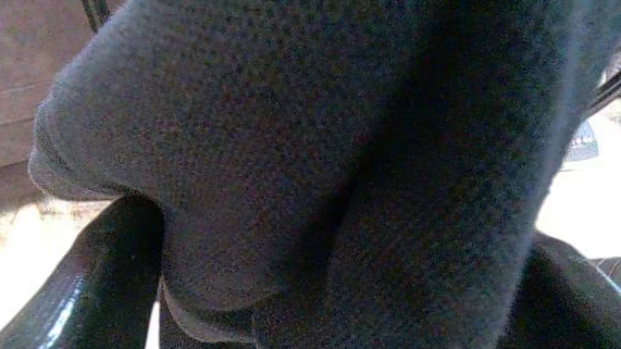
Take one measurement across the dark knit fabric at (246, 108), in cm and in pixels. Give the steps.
Physical size ≈ 6.6 cm
Endpoints: (87, 45), (532, 223)
Size in the image = √((532 − 87)² + (223 − 45)²) = 479 px
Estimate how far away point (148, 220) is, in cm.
8.5
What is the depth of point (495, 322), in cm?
5.5
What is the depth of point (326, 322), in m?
0.066
